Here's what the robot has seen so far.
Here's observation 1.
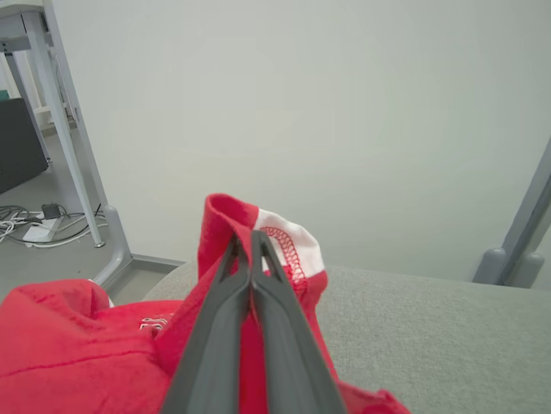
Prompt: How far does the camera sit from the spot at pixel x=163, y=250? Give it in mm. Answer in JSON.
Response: {"value_mm": 827}

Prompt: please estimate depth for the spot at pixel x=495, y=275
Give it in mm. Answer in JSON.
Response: {"value_mm": 637}

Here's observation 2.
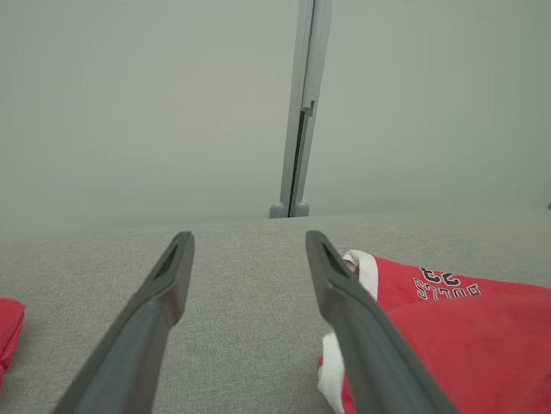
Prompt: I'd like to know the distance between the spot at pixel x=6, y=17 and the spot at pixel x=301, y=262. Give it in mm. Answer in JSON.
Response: {"value_mm": 680}

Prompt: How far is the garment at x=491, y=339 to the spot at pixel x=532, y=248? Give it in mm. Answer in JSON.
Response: {"value_mm": 318}

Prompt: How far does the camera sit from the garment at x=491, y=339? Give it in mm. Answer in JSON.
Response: {"value_mm": 198}

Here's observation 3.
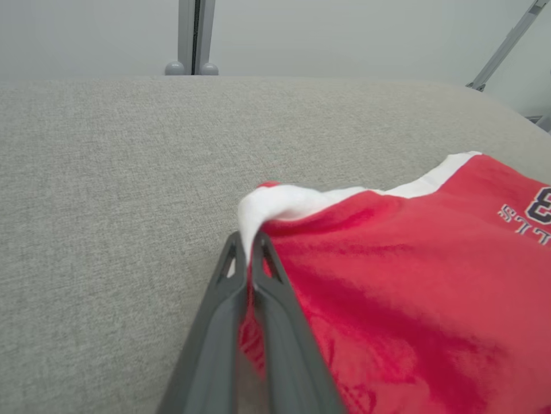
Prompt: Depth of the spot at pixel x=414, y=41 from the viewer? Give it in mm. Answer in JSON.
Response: {"value_mm": 802}

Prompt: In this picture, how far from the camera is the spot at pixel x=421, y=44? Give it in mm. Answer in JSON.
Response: {"value_mm": 815}

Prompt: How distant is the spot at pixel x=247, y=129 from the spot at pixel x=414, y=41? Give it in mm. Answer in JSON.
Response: {"value_mm": 802}

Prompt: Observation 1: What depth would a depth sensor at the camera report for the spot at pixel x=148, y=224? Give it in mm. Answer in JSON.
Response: {"value_mm": 790}

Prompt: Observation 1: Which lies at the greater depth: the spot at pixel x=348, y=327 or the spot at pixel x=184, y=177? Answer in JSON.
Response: {"value": "spot at pixel x=184, y=177"}

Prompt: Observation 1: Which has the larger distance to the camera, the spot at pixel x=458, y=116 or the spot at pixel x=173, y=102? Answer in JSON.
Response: {"value": "spot at pixel x=173, y=102"}

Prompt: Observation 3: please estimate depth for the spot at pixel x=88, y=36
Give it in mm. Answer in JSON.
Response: {"value_mm": 464}

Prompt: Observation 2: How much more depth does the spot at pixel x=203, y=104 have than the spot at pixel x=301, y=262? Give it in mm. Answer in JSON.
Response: {"value_mm": 297}

